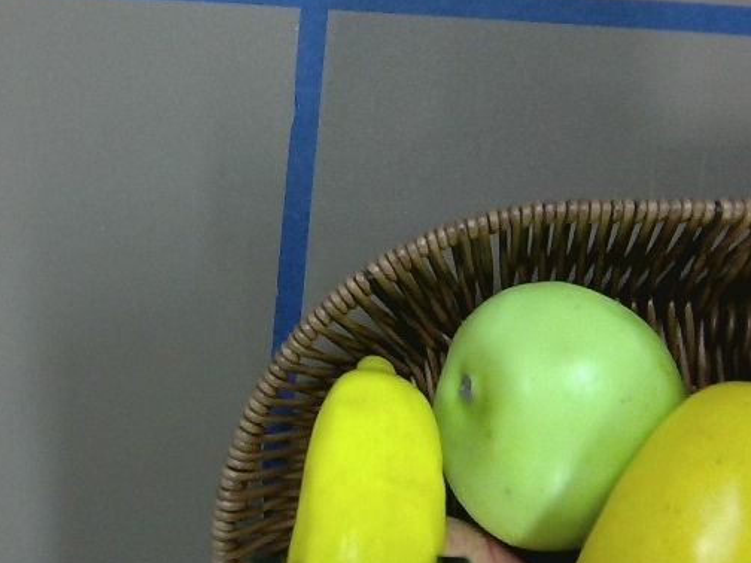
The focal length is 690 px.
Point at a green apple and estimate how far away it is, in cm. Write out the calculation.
Location: (556, 383)
Endpoints: (467, 510), (614, 301)
Size in the image = √((614 − 467)² + (510 − 301)²) = 256 px
Physical size ≈ 7.2 cm
Depth = focal length × physical size ÷ size in the image = 690 × 7.2 ÷ 256 = 19.4 cm
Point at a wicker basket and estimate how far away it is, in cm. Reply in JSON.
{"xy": [678, 259], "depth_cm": 21.6}
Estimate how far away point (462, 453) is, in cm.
19.3
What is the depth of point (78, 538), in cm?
26.5
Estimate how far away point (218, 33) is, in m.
0.25
